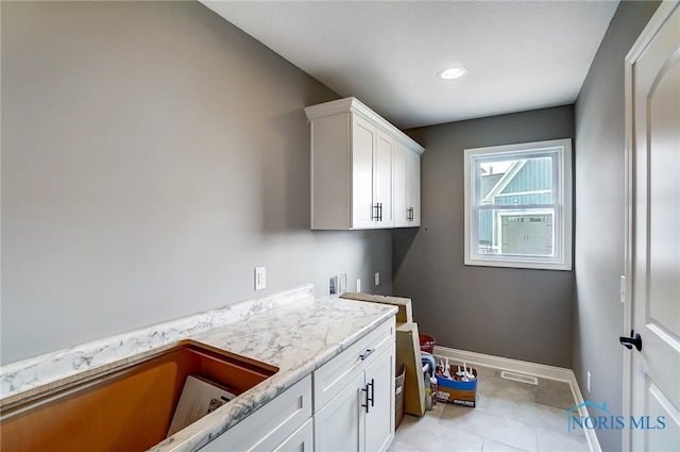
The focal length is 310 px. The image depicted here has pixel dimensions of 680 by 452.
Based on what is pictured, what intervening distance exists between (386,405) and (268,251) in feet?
3.76

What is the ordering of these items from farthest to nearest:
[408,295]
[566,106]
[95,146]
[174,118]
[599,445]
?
[408,295]
[566,106]
[599,445]
[174,118]
[95,146]

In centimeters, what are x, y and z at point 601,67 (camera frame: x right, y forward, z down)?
(149, 179, -90)

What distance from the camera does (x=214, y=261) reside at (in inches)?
62.0

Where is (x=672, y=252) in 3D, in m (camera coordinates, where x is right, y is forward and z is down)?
(1.02, 0.97, 0.08)

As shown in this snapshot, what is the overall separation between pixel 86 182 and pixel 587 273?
2.90 meters

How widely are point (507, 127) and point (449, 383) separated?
7.85ft

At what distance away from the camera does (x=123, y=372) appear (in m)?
1.17

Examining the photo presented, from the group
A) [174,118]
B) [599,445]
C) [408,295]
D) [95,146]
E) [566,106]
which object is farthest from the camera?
[408,295]

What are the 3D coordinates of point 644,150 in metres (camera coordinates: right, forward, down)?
(1.13, 1.16, -0.28)

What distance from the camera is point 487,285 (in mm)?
3141

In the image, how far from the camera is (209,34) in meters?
1.56

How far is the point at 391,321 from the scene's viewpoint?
74.5 inches

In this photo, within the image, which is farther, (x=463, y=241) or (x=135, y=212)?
(x=463, y=241)

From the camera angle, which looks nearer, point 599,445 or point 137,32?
point 137,32

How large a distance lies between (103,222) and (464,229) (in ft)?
9.75

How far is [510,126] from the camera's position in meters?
3.03

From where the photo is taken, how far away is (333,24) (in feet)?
5.48

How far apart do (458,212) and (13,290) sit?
322cm

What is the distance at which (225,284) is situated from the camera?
5.35 ft

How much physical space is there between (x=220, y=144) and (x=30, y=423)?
4.11 ft

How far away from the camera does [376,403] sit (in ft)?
5.67

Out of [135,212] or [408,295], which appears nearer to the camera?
[135,212]
